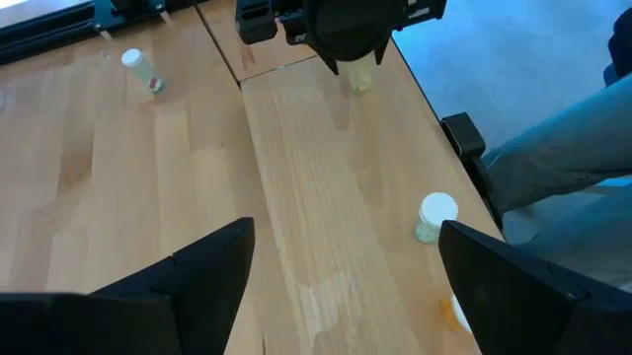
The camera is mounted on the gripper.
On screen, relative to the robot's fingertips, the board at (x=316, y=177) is higher.
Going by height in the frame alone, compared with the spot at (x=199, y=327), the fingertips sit higher.
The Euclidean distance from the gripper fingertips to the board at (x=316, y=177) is 0.223 m.
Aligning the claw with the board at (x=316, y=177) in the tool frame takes 0.013 m left and 0.055 m down.
